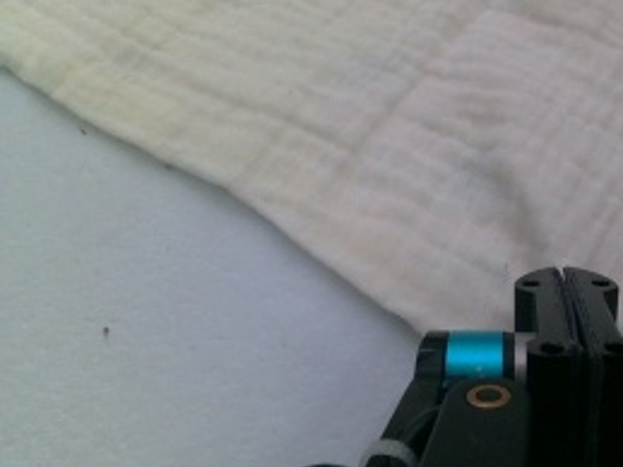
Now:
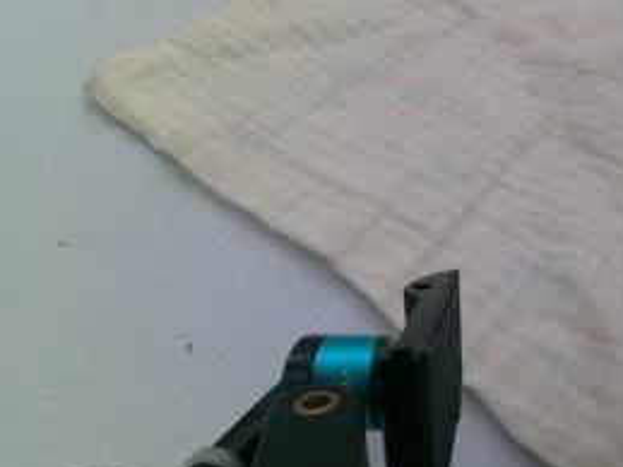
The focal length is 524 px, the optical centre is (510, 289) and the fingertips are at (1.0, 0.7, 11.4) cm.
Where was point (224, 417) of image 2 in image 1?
[154, 410]
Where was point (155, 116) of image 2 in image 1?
[16, 44]
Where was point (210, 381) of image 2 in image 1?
[131, 368]
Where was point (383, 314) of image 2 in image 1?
[295, 242]
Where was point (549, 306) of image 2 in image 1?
[489, 210]
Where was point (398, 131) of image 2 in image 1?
[305, 23]
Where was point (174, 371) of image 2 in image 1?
[90, 362]
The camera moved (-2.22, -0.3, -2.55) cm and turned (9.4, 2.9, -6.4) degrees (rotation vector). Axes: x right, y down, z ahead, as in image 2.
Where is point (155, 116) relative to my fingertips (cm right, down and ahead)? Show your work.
In image 1: (16, 44)
Lens distortion: small
With the camera's turn undone = (16, 44) rotated by (-9.4, -2.9, 6.4) degrees = (26, 81)
Parallax in x = 26 − 155 = -129 px
Pixels from centre = 26 − 510 = -484 px
Depth = (focal length × move right − pixels from centre × move ahead) ÷ parallax = (524 × (-2.22) − (-484) × (-2.55)) ÷ (-129) = (-1163.28 − 1234.2) ÷ (-129) = -2397.48 ÷ (-129) = 18.6 cm
Right of the camera ≈ -12.8 cm
Down from the camera ≈ -6.2 cm
Offset = (right, down, depth) − fingertips = (-12.8, -6.2, 18.6) − (1.0, 0.7, 11.4) = (-13.8, -6.9, 7.2) cm
Between the fingers? no
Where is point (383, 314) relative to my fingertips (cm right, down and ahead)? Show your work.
In image 1: (295, 242)
Lens distortion: small
With the camera's turn undone = (295, 242) rotated by (-9.4, -2.9, 6.4) degrees = (266, 302)
Parallax in x = 266 − 383 = -117 px
Pixels from centre = 266 − 510 = -244 px
Depth = (focal length × move right − pixels from centre × move ahead) ÷ parallax = (524 × (-2.22) − (-244) × (-2.55)) ÷ (-117) = (-1163.28 − 622.2) ÷ (-117) = -1785.48 ÷ (-117) = 15.3 cm
Right of the camera = (x − centre x) × depth ÷ focal length = (383 − 510) × 15.3 ÷ 524 = -3.7 cm
Down from the camera = (y − centre y) × depth ÷ focal length = (314 − 289) × 15.3 ÷ 524 = 0.7 cm
Offset = (right, down, depth) − fingertips = (-3.7, 0.7, 15.3) − (1.0, 0.7, 11.4) = (-4.7, 0.0, 3.9) cm
Between the fingers? no
